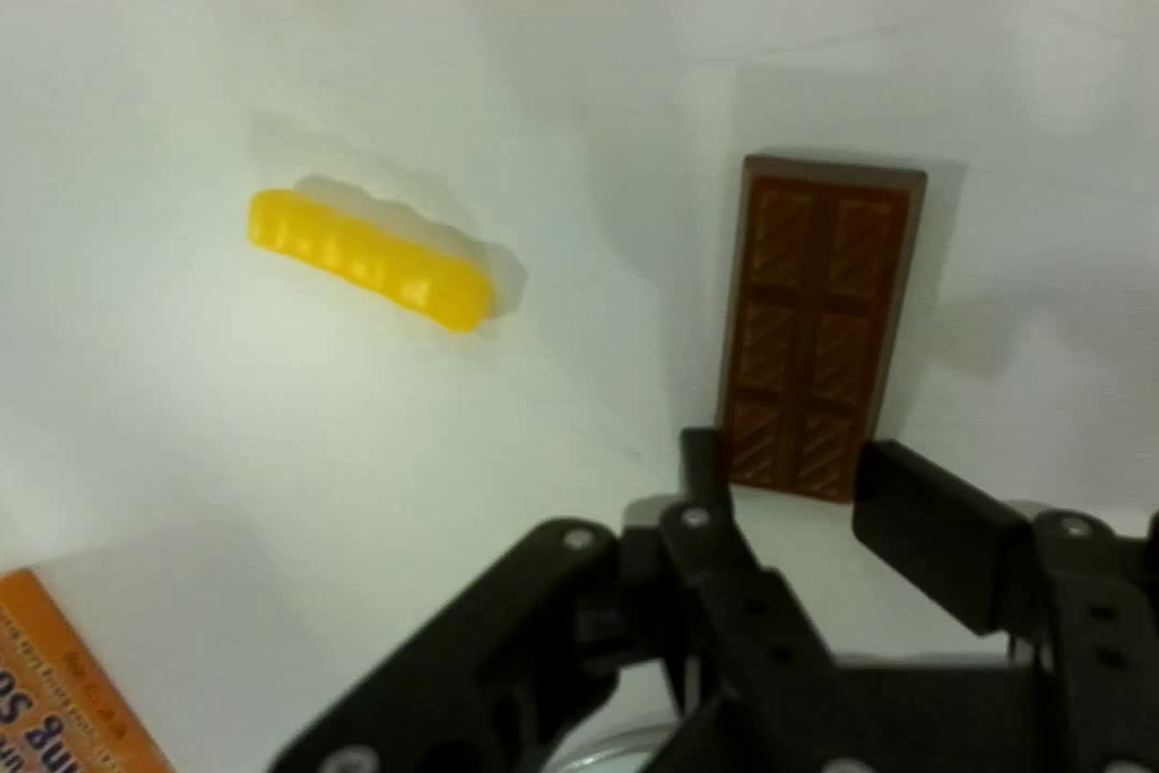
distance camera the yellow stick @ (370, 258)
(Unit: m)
0.169 metres.
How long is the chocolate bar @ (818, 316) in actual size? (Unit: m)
0.065 metres.
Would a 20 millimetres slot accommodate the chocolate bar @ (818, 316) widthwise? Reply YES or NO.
NO.
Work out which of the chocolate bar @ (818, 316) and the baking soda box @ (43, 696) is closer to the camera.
The chocolate bar.
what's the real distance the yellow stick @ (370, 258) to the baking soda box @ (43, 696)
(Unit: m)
0.177 metres.
